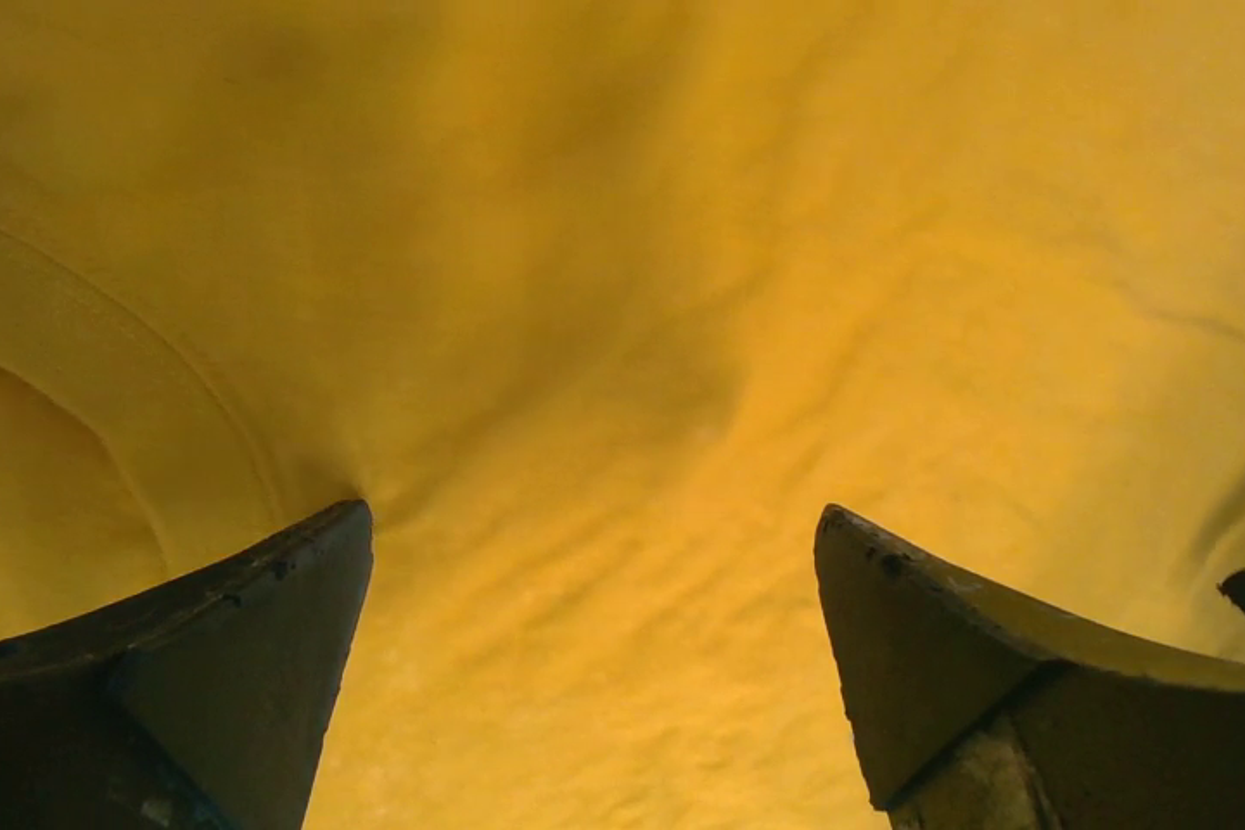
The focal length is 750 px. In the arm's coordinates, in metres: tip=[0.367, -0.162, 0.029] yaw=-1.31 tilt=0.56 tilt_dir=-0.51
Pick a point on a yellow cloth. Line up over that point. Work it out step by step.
Yellow cloth: pixel (606, 277)
Going straight down, the gripper lands at: (551, 468)
Offset right in the picture ≈ 0.013 m
Offset up in the picture ≈ 0.042 m
Picture right, in the arm's axes = (cos(yaw), sin(yaw)) = (cos(-1.31), sin(-1.31)) = (0.258, -0.966)
Picture up, in the arm's axes = (-sin(yaw), cos(yaw)) = (0.966, 0.258)
Move = offset right * picture right + offset up * picture up = 0.013 * (0.258, -0.966) + 0.042 * (0.966, 0.258) = (0.044, -0.002) m
Goal = tip + move = (0.367, -0.162) + (0.044, -0.002) = (0.411, -0.164) m
Length of the move = sqrt(0.044^2 + (-0.002)^2) = 0.044 m
Already lined up (within 0.02 m)? 0.044 >= 0.02, so no
